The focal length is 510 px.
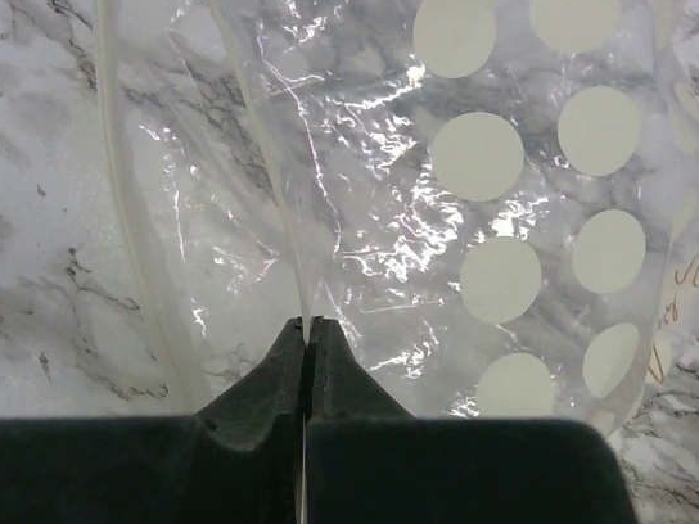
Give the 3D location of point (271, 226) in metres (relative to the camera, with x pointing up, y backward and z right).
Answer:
(0.018, -0.260, -0.040)

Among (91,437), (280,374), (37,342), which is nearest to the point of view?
(91,437)

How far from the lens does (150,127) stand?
25.4 cm

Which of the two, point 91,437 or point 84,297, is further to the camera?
point 84,297

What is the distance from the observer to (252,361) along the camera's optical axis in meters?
0.25

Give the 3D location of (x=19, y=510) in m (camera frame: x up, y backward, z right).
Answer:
(-0.015, -0.029, -0.020)

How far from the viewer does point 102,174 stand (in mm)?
248

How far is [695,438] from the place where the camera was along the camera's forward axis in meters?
0.29

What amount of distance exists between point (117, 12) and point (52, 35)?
34mm

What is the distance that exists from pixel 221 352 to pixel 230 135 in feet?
0.37

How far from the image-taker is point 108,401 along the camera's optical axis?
238mm

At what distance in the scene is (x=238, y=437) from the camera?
0.07m

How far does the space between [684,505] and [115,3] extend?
0.42 metres

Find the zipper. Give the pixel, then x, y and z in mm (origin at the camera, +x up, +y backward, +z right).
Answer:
(262, 123), at (72, -263, -45)

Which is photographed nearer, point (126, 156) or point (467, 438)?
point (467, 438)

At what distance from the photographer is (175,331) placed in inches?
9.72

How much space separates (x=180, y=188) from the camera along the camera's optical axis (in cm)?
25.4

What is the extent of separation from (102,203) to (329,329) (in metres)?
0.17
